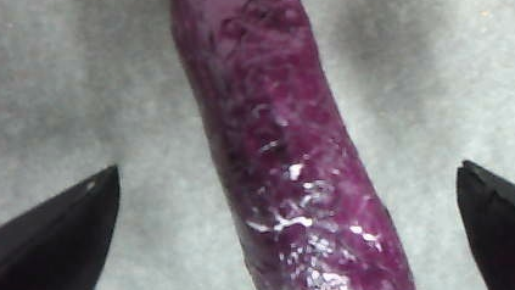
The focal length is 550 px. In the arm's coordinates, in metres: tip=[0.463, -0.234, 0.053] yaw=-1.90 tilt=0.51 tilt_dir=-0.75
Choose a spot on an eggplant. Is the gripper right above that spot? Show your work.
Eggplant: at (274, 143)
Where the gripper would land: (288, 182)
Gap right in the image ≈ -0.005 m
Gap up in the image ≈ 0.010 m
Image right, in the arm's axes = (cos(yaw), sin(yaw)) = (cos(-1.90), sin(-1.90)) = (-0.323, -0.946)
Image up, in the arm's axes = (-sin(yaw), cos(yaw)) = (0.946, -0.323)
Move = gap right × image right + gap up × image up = -0.005 × (-0.323, -0.946) + 0.010 × (0.946, -0.323) = (0.011, 0.001) m
Goal = tip + move = (0.463, -0.234) + (0.011, 0.001) = (0.474, -0.233) m
Length of the move = √(0.011² + 0.001²) = 0.011 m
Lined up (within 0.02 m)? 0.011 < 0.02, so yes
